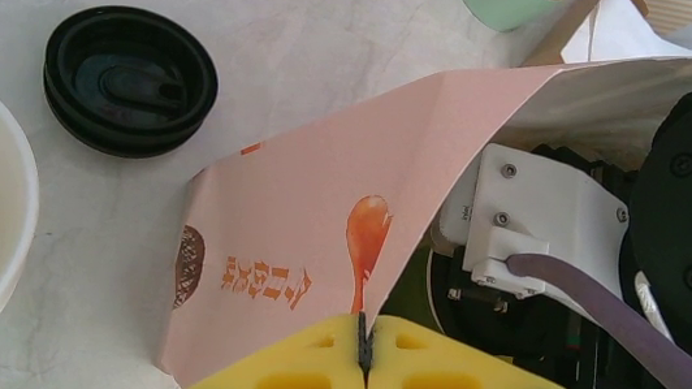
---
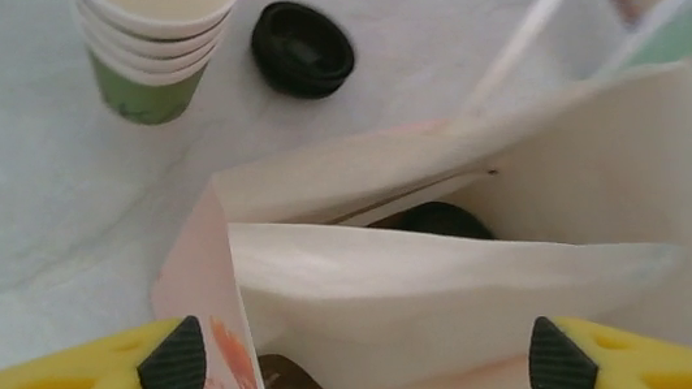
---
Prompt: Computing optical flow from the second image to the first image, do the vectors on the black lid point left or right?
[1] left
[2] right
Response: 1

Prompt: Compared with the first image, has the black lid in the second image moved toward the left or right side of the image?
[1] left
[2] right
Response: 2

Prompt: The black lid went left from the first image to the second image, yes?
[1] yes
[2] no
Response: 2

